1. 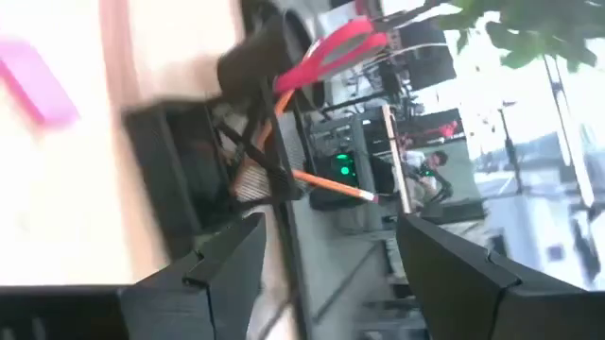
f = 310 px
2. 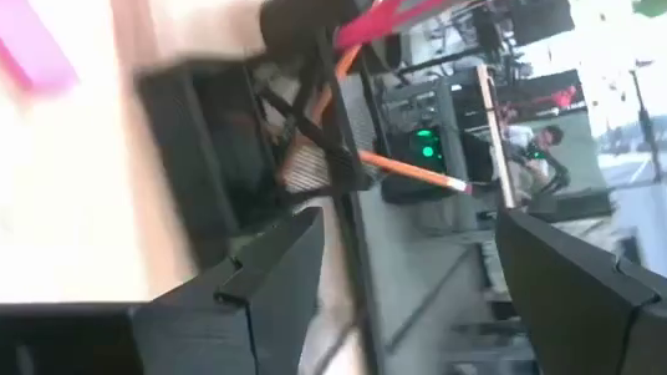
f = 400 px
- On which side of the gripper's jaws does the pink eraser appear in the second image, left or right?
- left
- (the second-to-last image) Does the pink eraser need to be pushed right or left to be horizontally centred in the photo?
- right
